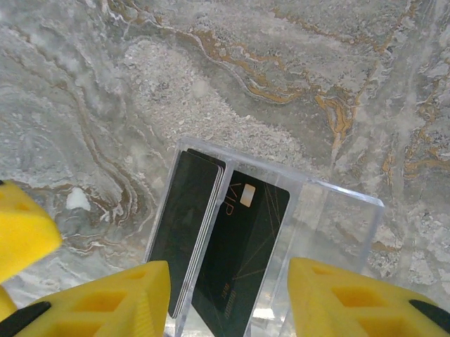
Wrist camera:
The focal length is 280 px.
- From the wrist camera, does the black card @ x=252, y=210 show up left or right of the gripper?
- Right.
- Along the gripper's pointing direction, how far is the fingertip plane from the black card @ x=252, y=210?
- 4.7 centimeters.
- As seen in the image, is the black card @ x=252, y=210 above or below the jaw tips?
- Above.
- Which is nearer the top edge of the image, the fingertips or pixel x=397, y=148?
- Pixel x=397, y=148.
